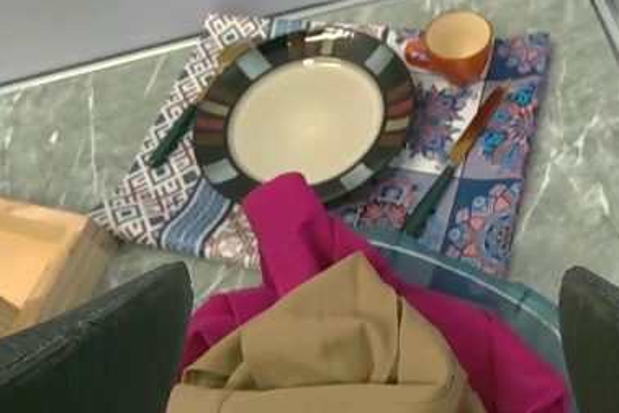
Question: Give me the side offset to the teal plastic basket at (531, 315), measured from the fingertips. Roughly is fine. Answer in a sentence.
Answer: My estimate is 97 millimeters right.

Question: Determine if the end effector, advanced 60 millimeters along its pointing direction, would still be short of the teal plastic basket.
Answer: yep

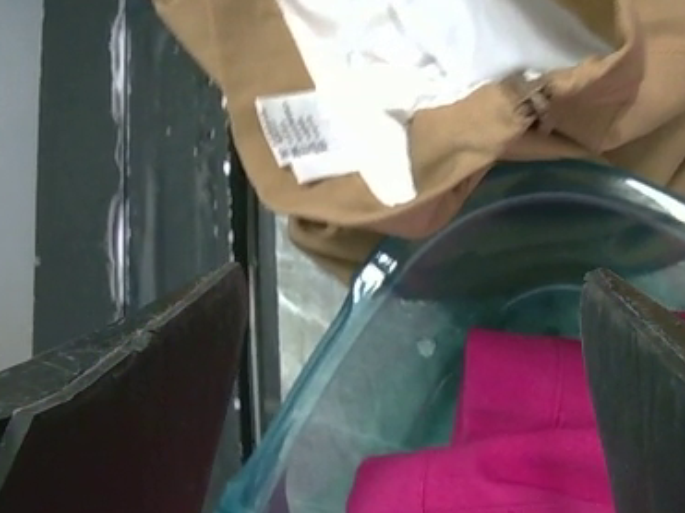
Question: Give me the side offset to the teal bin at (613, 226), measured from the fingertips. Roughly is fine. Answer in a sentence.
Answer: My estimate is 70 millimeters right.

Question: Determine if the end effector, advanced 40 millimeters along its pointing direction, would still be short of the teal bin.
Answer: yep

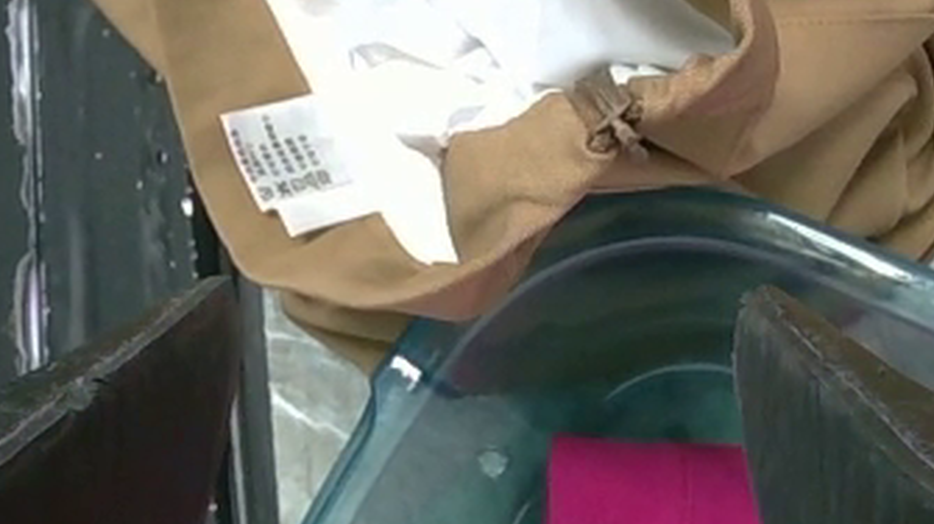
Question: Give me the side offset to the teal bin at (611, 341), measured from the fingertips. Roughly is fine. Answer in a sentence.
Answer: My estimate is 31 millimeters right.

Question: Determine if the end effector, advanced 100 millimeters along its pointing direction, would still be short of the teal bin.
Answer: nope

